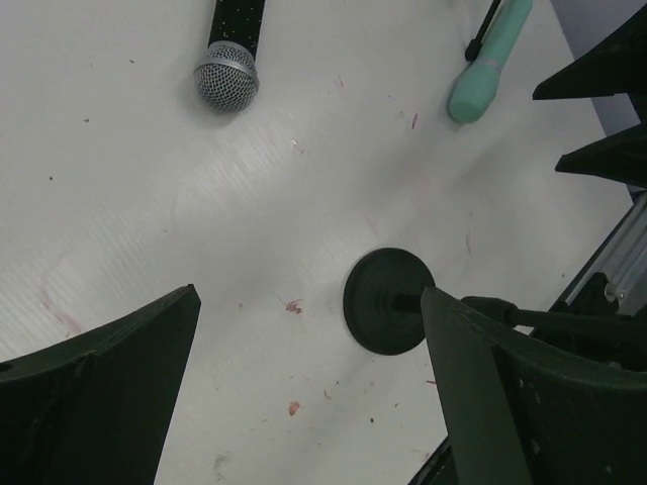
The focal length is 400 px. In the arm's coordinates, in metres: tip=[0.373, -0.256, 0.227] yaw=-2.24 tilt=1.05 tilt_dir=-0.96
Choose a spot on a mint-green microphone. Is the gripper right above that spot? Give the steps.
Mint-green microphone: pixel (477, 85)
Where the gripper would land: (208, 292)
Gap right in the image ≈ 0.272 m
Gap up in the image ≈ 0.225 m
Image right, in the arm's axes = (cos(yaw), sin(yaw)) = (cos(-2.24), sin(-2.24)) = (-0.620, -0.784)
Image up, in the arm's axes = (-sin(yaw), cos(yaw)) = (0.784, -0.620)
Move = gap right × image right + gap up × image up = 0.272 × (-0.620, -0.784) + 0.225 × (0.784, -0.620) = (0.008, -0.353) m
Goal = tip + move = (0.373, -0.256) + (0.008, -0.353) = (0.381, -0.609) m
Length of the move = √(0.008² + (-0.353)²) = 0.353 m
Lined up (within 0.02 m)? 0.353 ≥ 0.02, so no
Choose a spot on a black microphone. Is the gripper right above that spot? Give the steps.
Black microphone: pixel (225, 75)
Where the gripper would land: (208, 292)
Gap right in the image ≈ -0.001 m
Gap up in the image ≈ 0.166 m
Image right, in the arm's axes = (cos(yaw), sin(yaw)) = (cos(-2.24), sin(-2.24)) = (-0.620, -0.784)
Image up, in the arm's axes = (-sin(yaw), cos(yaw)) = (0.784, -0.620)
Move = gap right × image right + gap up × image up = -0.001 × (-0.620, -0.784) + 0.166 × (0.784, -0.620) = (0.131, -0.102) m
Goal = tip + move = (0.373, -0.256) + (0.131, -0.102) = (0.504, -0.358) m
Length of the move = √(0.131² + (-0.102)²) = 0.166 m
Lined up (within 0.02 m)? 0.166 ≥ 0.02, so no
